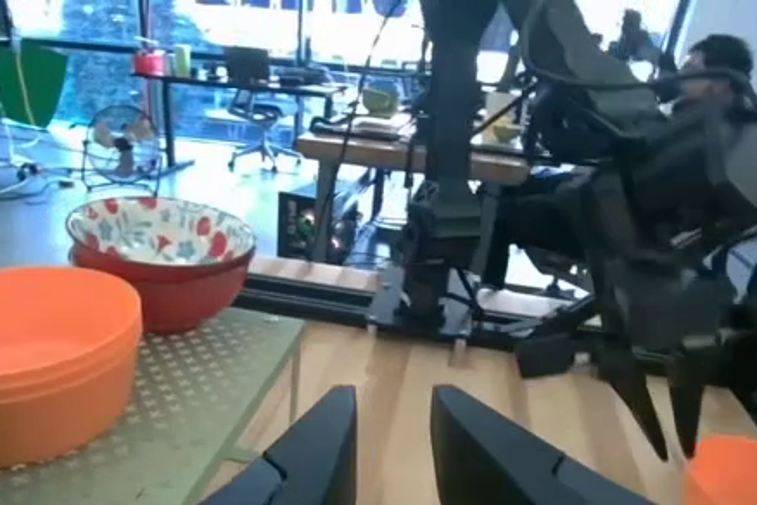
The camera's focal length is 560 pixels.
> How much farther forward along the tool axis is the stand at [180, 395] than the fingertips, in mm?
192 mm from the fingertips.
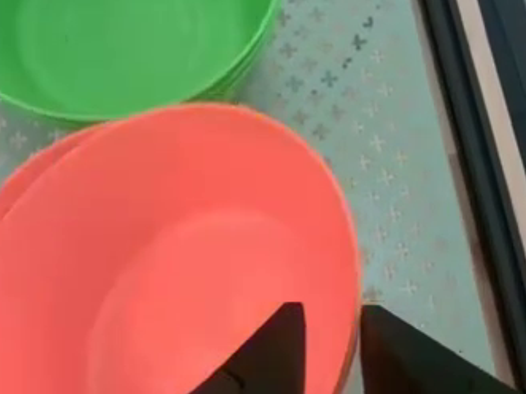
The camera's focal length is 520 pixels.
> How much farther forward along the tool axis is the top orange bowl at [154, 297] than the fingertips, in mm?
52 mm from the fingertips.
